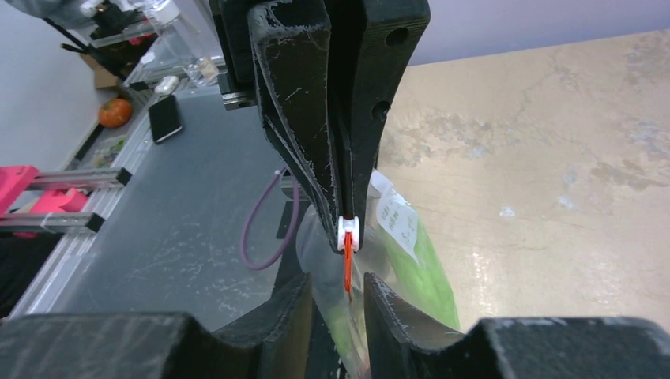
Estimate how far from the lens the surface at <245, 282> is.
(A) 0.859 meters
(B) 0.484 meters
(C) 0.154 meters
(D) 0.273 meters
B

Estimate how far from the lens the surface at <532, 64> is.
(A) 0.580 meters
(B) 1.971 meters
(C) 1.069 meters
A

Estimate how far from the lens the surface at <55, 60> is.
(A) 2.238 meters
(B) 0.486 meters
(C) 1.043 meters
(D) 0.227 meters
A

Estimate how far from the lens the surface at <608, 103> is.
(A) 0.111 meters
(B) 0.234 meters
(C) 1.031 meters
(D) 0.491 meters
D

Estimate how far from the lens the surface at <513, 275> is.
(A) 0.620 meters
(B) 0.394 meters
B

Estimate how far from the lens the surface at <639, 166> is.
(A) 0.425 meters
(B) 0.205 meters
A

